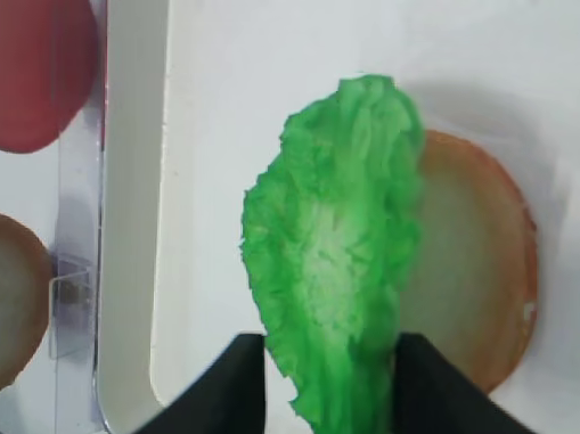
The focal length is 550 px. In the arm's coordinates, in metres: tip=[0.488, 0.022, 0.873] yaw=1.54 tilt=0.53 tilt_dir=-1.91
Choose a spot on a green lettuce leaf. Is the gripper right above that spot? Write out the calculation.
Green lettuce leaf: pixel (331, 221)
Where the gripper would land: (328, 370)
Error right in the picture ≈ 0.001 m
Error up in the picture ≈ 0.034 m
Picture right, in the arm's axes = (cos(yaw), sin(yaw)) = (cos(1.54), sin(1.54)) = (0.031, 1.000)
Picture up, in the arm's axes = (-sin(yaw), cos(yaw)) = (-1.000, 0.031)
Move = error right · picture right + error up · picture up = 0.001 · (0.031, 1.000) + 0.034 · (-1.000, 0.031) = (-0.034, 0.002) m
Goal = tip + move = (0.488, 0.022) + (-0.034, 0.002) = (0.454, 0.024) m
Length of the move = √((-0.034)² + 0.002²) = 0.034 m
Lined up (within 0.02 m)? 0.034 ≥ 0.02, so no
